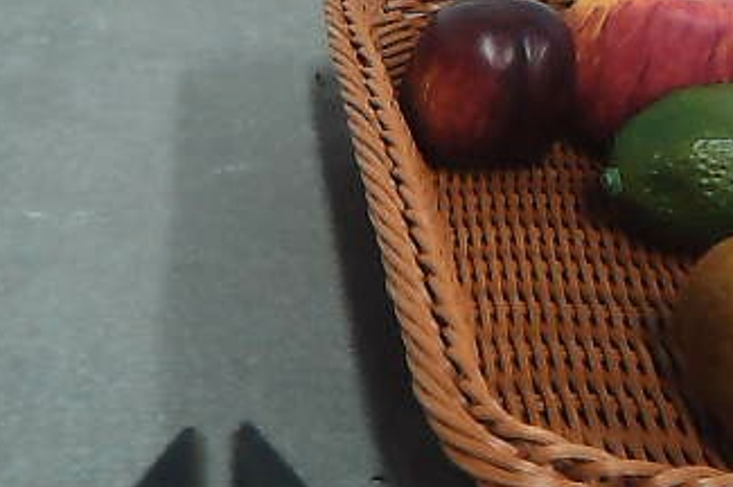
Prompt: Where does the green fruit near (729, 156) sit, left or right, with respect to the gripper? Reply in plain English.
Response: Right.

Prompt: Distance between end-effector fingertips and the dark purple fruit near (486, 75) (centimetres)? Reply in plain English.
Response: About 26.8 cm.

Prompt: Where's the red-yellow fruit near (666, 37) relative to the claw, left or right? Reply in plain English.
Response: The answer is right.

Prompt: Where's the wicker basket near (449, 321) relative to the claw, left or right? Reply in plain English.
Response: The wicker basket? right.

Prompt: How far does the hand need to go straight ahead to be even with the red-yellow fruit near (666, 37) (centimetres)? Reply in plain English.
Response: Still 25.4 cm.

Prompt: The red-yellow fruit near (666, 37) relative to the end effector axis, up/down, as seen from the wrist camera (centimetres)? Reply in plain English.
Response: Jog 0.2 cm up.

